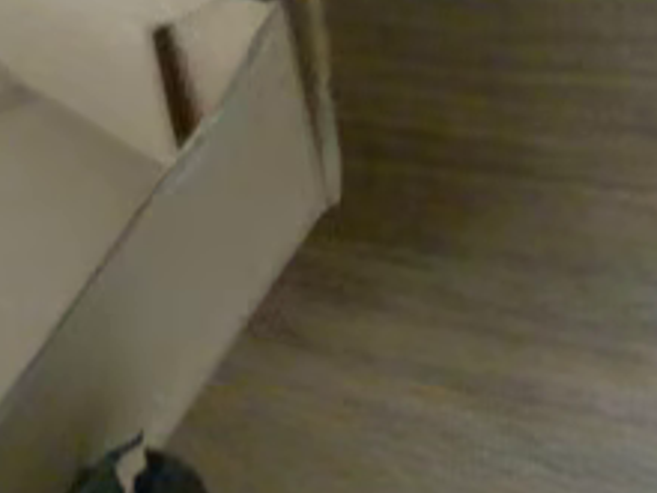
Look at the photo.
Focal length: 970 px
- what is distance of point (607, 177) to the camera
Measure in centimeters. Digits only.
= 12.8
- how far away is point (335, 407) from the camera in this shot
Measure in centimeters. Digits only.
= 14.7
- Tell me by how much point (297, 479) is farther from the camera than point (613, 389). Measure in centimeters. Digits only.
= 2.0
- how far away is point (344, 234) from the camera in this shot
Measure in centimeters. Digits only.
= 14.3
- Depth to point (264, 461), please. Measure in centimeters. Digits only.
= 15.3
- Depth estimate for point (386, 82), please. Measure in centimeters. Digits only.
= 13.7
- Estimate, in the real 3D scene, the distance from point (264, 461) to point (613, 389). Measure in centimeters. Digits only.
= 5.2
